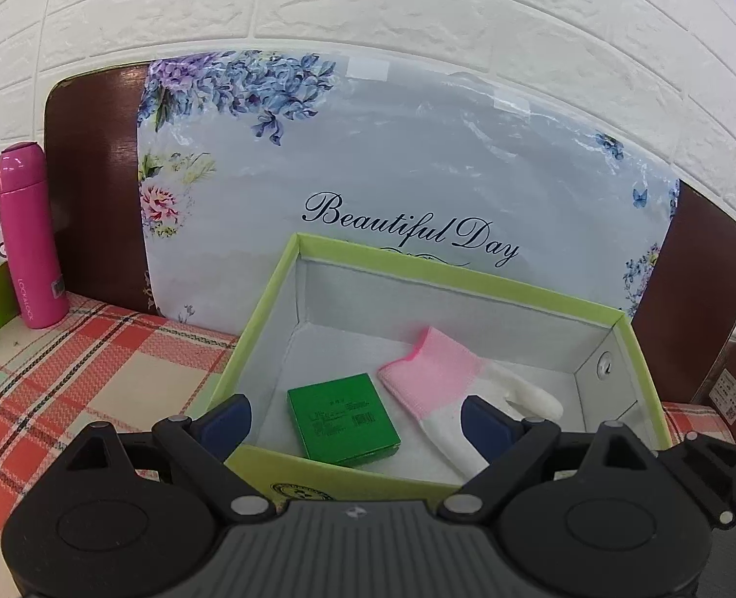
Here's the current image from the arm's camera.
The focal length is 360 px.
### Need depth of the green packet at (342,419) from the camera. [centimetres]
roughly 22.8 centimetres

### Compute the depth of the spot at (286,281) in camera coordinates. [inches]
roughly 10.0 inches

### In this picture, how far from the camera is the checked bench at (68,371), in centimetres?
roughly 23.2 centimetres

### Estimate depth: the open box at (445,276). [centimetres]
roughly 27.5 centimetres

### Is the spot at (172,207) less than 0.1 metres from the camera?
no

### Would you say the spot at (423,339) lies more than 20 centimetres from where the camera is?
yes

